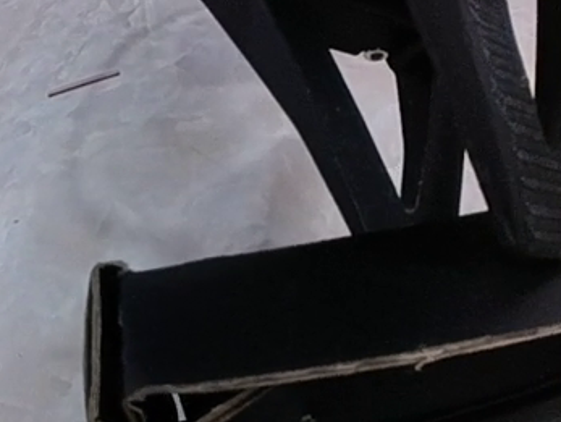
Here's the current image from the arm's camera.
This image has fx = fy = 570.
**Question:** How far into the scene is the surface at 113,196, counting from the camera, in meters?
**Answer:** around 0.202 meters

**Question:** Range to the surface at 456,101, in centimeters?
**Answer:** around 7.7 centimeters

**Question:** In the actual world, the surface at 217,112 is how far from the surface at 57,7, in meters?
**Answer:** around 0.159 meters

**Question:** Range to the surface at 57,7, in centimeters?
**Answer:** around 31.4 centimeters

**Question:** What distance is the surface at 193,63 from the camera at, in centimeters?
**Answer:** around 26.0 centimeters

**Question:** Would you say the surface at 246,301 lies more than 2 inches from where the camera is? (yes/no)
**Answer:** yes

